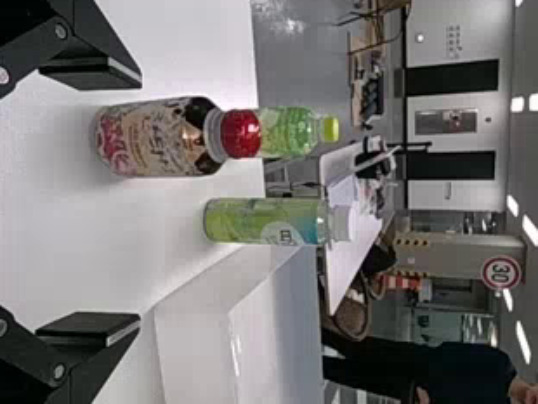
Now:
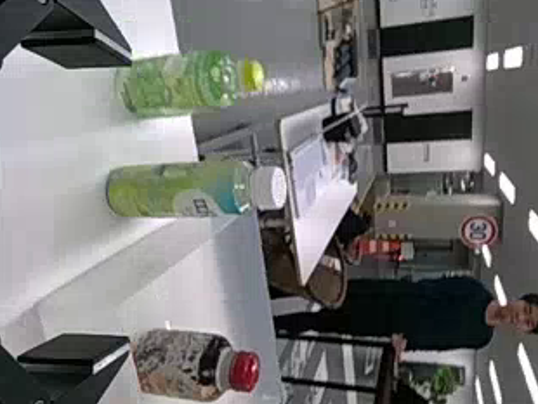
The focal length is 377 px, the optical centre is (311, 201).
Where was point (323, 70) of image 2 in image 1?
[351, 107]
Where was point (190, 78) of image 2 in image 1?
[280, 129]
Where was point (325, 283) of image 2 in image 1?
[350, 315]
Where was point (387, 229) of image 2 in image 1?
[406, 266]
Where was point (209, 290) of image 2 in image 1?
[265, 311]
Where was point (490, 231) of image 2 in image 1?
[513, 274]
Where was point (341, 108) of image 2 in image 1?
[372, 146]
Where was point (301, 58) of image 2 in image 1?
[331, 96]
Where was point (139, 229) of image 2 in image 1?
[220, 252]
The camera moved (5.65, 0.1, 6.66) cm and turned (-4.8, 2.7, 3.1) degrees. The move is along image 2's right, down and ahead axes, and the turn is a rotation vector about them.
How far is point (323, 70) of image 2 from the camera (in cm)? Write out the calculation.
In image 1: (351, 107)
Lens distortion: small
Without the rotation = (351, 107) rotated by (4.8, -2.7, -3.1) degrees = (328, 71)
Parallax in x = 328 − 323 = 5 px, too small to triangulate
Estimated depth ≈ 458.9 cm
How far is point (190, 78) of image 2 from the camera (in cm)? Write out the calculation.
In image 1: (280, 129)
Lens distortion: small
Without the rotation = (280, 129) rotated by (4.8, -2.7, -3.1) degrees = (256, 98)
Parallax in x = 256 − 190 = 66 px
Pixels from centre = 256 − 311 = -55 px
Depth = (focal length × move right − pixels from centre × move ahead) / parallax = (377 × 5.65 − (-55) × 6.66) / 66 = (2130.05 − (-366.3)) / 66 = 2496.35 / 66 = 37.8 cm
